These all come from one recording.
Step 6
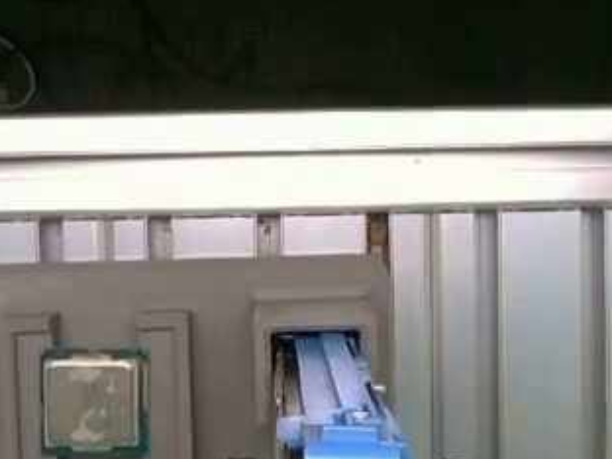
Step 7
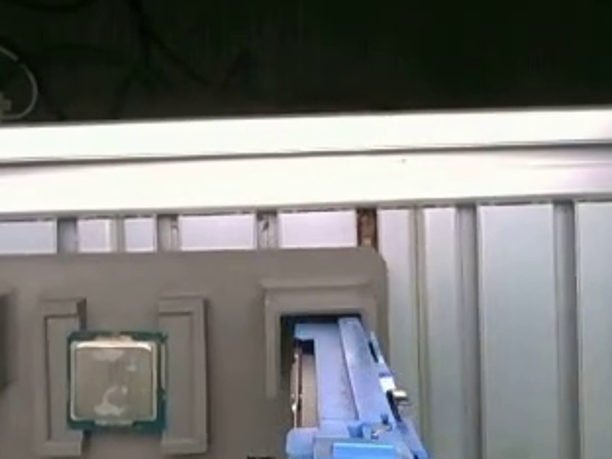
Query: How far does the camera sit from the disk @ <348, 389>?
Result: around 18.8 centimetres
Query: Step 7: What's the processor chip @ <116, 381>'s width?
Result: around 3.5 centimetres
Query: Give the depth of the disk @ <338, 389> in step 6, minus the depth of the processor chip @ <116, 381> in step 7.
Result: -11.0 centimetres
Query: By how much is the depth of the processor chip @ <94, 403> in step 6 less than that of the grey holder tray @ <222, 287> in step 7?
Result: 4.0 centimetres
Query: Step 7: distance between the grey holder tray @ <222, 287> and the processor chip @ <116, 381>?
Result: around 5.3 centimetres
